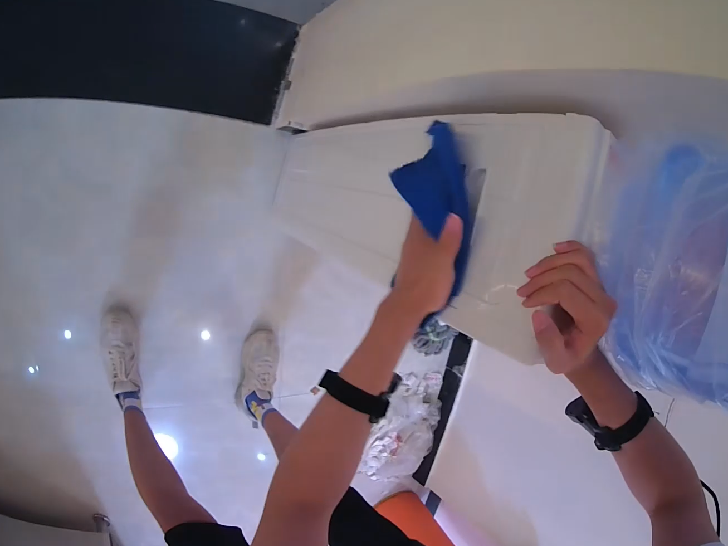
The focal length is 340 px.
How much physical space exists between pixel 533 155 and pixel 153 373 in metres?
1.10

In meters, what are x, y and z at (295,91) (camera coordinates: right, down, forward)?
(-0.176, -0.424, 0.719)

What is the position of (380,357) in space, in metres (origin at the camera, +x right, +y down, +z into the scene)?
(0.015, 0.084, 0.334)

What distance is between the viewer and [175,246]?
2.634ft

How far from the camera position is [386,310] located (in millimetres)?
355

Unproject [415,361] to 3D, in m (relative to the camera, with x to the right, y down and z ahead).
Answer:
(0.200, 0.355, 1.329)

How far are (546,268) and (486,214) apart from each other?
3.78 inches

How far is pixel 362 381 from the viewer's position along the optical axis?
328 mm

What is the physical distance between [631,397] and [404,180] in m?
0.34

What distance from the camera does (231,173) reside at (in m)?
0.78

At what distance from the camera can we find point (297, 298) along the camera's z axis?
37.52 inches

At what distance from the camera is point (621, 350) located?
23.1 cm

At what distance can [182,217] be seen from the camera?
2.562ft

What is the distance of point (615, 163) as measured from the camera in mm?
237

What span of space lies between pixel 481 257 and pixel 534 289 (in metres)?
0.08

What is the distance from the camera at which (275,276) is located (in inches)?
35.96

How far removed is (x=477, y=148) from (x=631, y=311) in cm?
23.1
